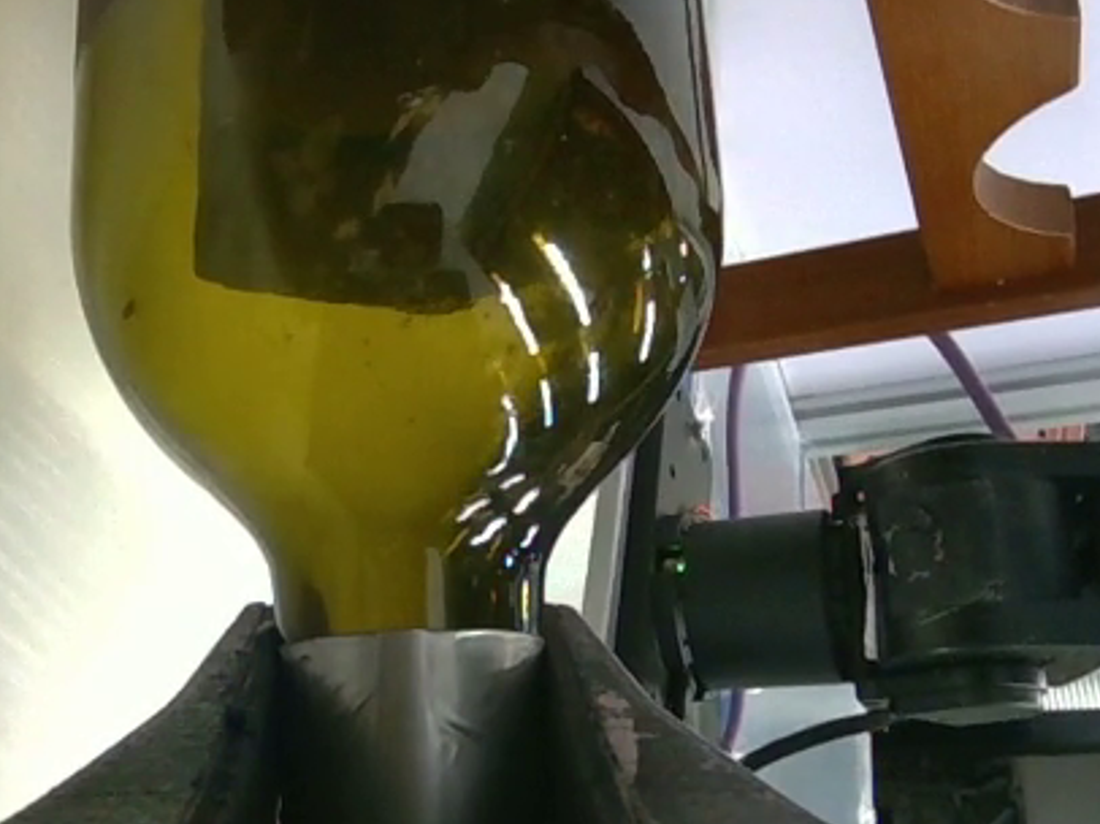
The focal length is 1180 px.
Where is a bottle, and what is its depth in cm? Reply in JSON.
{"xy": [396, 180], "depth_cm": 10.5}
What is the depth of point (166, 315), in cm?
11.1
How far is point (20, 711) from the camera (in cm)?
16.5
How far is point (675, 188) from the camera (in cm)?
11.6
